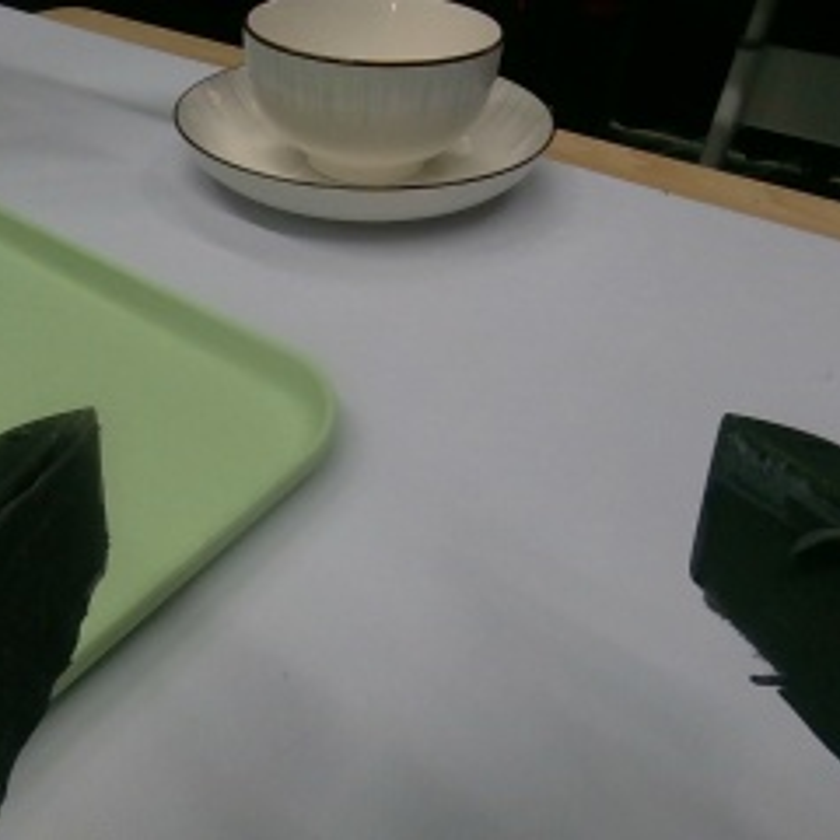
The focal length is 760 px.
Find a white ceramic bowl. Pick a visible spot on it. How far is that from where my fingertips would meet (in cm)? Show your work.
Where the fingertips would meet: at (384, 463), depth ≈ 11.2 cm
White ceramic bowl: at (369, 68), depth ≈ 29.1 cm
Ahead = object depth - fingertip depth = 29.1 - 11.2 = 17.9 cm
Right of the fingertips ≈ 0.8 cm
Down from the fingertips ≈ -14.1 cm
Total distance = √(ahead² + right² + down²) = √(17.9² + 0.8² + (-14.1)²) = 22.8 cm
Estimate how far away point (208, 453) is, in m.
0.228
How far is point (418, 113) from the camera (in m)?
0.305
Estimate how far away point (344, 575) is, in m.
0.198
